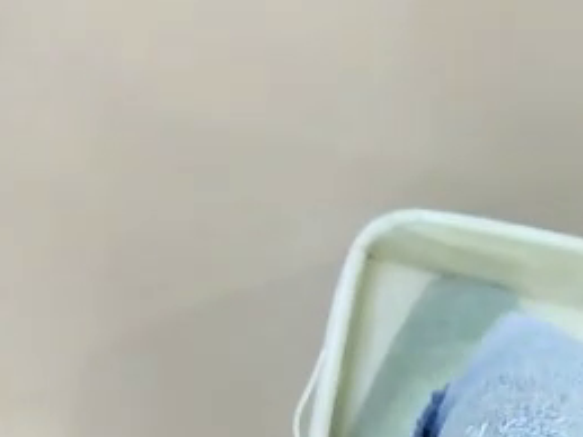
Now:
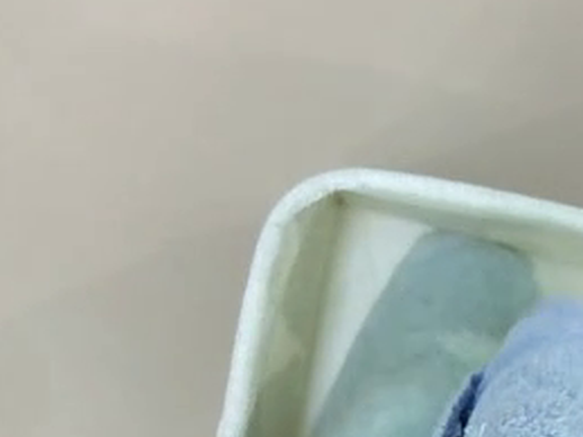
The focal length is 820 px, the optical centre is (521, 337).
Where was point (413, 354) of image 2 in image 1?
[438, 358]
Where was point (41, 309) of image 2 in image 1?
[115, 345]
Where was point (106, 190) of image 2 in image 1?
[175, 247]
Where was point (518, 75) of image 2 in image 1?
[498, 159]
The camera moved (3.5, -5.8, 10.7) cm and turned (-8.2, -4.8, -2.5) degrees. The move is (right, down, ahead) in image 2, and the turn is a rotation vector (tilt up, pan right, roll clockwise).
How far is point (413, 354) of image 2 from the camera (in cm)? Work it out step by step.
Match in image 1: (438, 358)
Lens distortion: small
Without the rotation = (438, 358) rotated by (8.2, 4.8, 2.5) degrees = (508, 238)
Disparity in y = 238 - 354 = -116 px
Pixels from centre = 238 - 337 = -99 px
Depth = (focal length * move down - pixels from centre * move ahead) / disparity = (820 * (-5.8) - (-99) * 10.7) / (-116) = (-4756 - (-1059.3)) / (-116) = -3696.7 / (-116) = 31.9 cm
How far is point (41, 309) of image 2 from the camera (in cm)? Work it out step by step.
Match in image 1: (115, 345)
Lens distortion: too large to triangulate
Estimated depth ~ 36.3 cm
